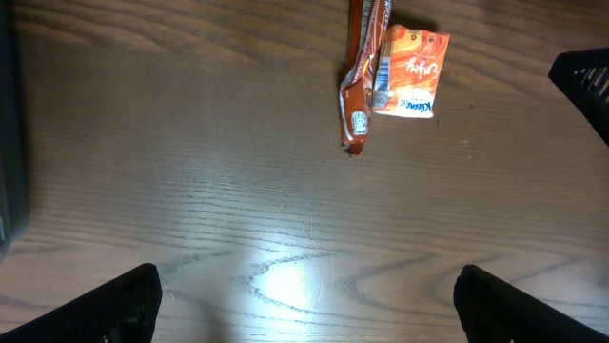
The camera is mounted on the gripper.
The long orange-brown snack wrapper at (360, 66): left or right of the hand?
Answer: To line up with the long orange-brown snack wrapper at (360, 66), the gripper must shift right.
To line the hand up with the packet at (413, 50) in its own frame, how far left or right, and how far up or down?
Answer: To line the gripper up with the packet at (413, 50) in its own frame, it should move 9 cm right and 5 cm up.
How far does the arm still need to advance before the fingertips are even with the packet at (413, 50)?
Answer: In the gripper's forward direction, the gap from the tips to the packet at (413, 50) measures 20 cm.
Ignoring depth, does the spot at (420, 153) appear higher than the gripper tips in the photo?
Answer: Yes.
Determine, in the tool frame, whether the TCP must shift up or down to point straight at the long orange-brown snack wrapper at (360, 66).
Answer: For pointing at the long orange-brown snack wrapper at (360, 66), the required vertical shift in the end effector's frame is up.
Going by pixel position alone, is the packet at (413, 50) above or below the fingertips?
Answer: In the picture, the packet at (413, 50) is above the fingertips.
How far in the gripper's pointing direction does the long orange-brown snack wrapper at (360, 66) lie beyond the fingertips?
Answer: For the fingertips to be even with the long orange-brown snack wrapper at (360, 66), the arm must advance 19 cm.
